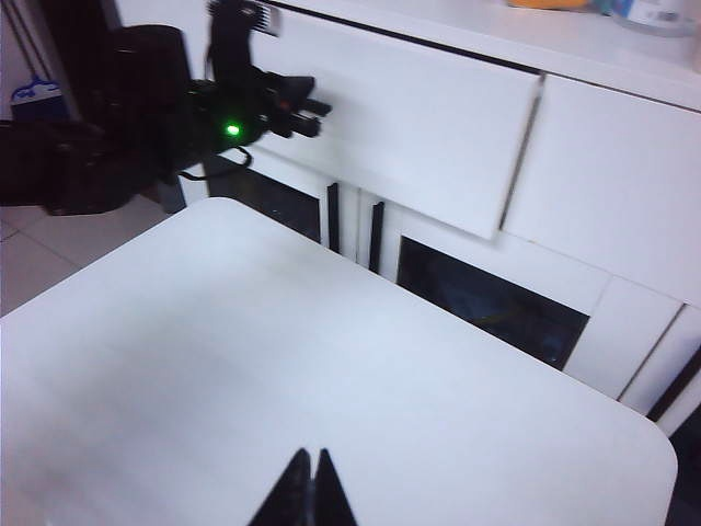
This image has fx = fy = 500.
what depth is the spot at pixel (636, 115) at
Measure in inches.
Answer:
That's 16.9 inches.
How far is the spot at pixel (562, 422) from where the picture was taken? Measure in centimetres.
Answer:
About 53.9 centimetres.
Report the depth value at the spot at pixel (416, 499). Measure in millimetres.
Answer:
Around 476 millimetres.
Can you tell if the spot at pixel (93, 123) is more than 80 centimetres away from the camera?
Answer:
no
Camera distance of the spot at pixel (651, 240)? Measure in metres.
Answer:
Close to 0.489 metres.
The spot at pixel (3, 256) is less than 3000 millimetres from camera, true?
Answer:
yes
